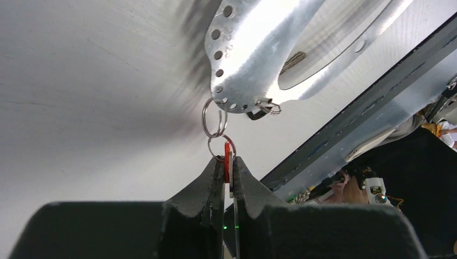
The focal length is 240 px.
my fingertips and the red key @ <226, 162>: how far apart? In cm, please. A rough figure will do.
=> Approx. 2 centimeters.
